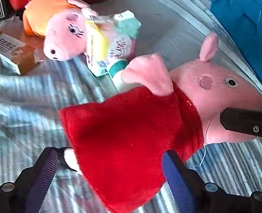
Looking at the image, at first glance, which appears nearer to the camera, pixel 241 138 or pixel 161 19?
pixel 241 138

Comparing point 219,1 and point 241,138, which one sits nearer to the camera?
point 241,138

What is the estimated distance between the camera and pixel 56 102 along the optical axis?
0.226 meters

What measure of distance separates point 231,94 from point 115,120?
4.02 inches

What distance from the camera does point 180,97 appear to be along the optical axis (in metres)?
0.147

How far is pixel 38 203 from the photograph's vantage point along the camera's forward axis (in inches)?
2.92

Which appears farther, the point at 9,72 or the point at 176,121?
the point at 9,72

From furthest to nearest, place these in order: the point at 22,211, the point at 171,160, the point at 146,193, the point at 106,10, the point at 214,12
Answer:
the point at 214,12 > the point at 106,10 > the point at 146,193 > the point at 171,160 > the point at 22,211

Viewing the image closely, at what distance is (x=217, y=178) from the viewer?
0.205 metres

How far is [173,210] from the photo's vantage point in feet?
0.573

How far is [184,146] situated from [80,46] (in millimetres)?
201

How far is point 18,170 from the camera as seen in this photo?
0.163 meters

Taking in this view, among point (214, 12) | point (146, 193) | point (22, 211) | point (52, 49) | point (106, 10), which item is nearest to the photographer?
point (22, 211)

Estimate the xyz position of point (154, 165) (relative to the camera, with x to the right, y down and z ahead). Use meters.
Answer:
(0.018, 0.043, 0.129)

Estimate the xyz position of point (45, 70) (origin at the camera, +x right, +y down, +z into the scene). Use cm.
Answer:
(-13.1, -5.6, 25.5)

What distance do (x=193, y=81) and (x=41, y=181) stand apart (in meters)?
0.138

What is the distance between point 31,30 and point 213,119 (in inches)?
13.21

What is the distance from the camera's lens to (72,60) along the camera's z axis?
0.912 feet

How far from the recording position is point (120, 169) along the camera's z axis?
12.5 cm

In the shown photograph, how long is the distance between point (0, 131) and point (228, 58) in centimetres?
46.7

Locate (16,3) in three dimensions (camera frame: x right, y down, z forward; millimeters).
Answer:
(-247, -232, 296)

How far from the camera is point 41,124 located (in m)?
0.202

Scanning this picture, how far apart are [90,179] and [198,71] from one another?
0.129 metres
